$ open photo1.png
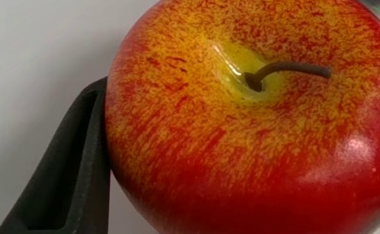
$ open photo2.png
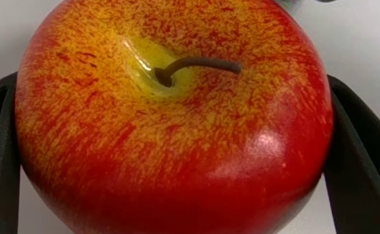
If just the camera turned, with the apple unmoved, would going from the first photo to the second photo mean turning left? no
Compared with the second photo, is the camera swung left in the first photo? yes
